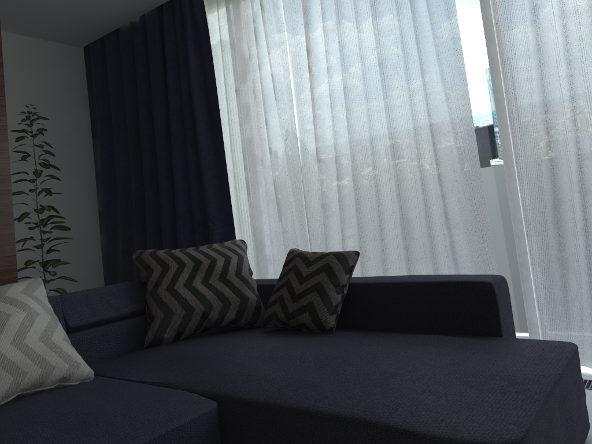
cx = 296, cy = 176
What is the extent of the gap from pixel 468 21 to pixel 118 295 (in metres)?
2.24

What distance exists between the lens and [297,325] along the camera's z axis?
7.19ft

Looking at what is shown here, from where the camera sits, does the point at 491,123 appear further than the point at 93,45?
No

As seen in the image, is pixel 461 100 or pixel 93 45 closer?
pixel 461 100

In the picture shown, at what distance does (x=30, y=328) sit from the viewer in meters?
1.78

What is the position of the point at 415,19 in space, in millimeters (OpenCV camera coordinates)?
(636, -834, 2721)

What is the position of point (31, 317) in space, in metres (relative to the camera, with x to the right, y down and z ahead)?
(-0.94, 0.50, 1.81)

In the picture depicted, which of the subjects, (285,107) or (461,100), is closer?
(461,100)

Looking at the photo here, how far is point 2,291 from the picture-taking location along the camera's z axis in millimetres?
1852

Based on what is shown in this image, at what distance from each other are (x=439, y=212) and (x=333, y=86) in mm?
984

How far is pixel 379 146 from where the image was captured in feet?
9.59

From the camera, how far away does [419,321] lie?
2.07m

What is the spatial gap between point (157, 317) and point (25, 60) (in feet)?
9.61

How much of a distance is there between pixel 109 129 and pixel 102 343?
8.58 ft

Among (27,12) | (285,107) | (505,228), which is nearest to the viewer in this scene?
(505,228)

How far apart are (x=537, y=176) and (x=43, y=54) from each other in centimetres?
392

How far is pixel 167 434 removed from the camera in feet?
4.48

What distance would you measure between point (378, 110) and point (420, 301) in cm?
125

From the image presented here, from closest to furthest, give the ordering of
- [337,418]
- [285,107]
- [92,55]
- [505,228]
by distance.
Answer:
[337,418] → [505,228] → [285,107] → [92,55]

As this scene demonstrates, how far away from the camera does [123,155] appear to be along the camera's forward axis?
4.27 m

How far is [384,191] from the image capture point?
9.52 feet

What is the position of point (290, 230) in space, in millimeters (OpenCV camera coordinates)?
(-36, 353, 3303)

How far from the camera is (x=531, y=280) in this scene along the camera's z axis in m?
2.49
